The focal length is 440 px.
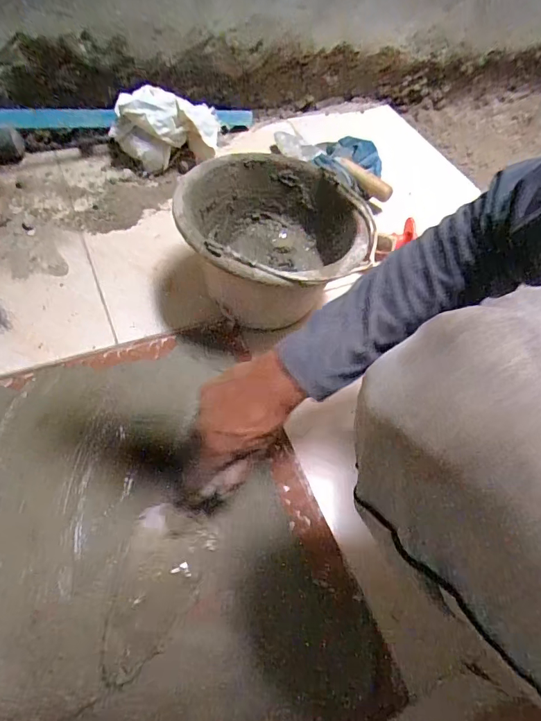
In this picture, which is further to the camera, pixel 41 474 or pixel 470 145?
pixel 470 145

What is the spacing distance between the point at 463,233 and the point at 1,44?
841 mm

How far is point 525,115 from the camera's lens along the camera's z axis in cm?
132.6

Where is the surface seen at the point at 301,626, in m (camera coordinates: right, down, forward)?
(0.031, 0.270, 0.443)

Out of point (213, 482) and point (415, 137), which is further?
point (415, 137)

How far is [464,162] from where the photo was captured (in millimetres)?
1184

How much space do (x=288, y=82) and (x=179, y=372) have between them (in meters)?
0.83

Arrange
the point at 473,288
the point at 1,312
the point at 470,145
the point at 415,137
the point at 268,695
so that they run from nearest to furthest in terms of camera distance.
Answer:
the point at 473,288 < the point at 268,695 < the point at 1,312 < the point at 415,137 < the point at 470,145

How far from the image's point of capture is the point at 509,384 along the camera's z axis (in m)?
0.19

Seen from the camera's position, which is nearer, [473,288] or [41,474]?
[473,288]

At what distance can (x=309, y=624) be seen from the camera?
1.461 feet

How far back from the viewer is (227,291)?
63.2cm

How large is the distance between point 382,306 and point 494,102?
4.277ft

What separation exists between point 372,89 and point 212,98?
408mm

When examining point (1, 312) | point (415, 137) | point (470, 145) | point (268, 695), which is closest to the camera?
point (268, 695)

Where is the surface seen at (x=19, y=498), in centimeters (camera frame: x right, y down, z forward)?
(-27.7, 15.3, 48.3)

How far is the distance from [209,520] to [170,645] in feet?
0.39

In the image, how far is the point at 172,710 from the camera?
0.39 meters

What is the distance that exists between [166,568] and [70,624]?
0.324 ft

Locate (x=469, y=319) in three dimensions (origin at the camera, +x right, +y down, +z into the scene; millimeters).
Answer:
(96, -19, 210)

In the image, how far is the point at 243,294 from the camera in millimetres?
633

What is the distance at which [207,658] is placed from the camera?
416 mm

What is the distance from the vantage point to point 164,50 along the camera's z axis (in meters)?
0.94
